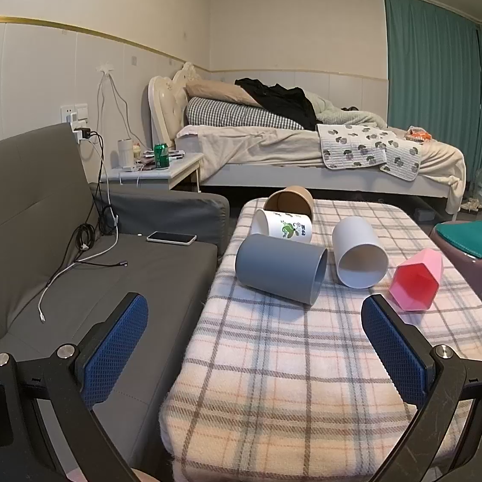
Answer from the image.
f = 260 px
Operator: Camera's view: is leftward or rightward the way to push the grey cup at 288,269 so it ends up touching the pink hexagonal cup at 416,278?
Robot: rightward
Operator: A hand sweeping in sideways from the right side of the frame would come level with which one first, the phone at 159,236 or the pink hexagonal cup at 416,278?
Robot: the pink hexagonal cup
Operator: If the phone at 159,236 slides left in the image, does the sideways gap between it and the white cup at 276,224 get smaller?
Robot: no
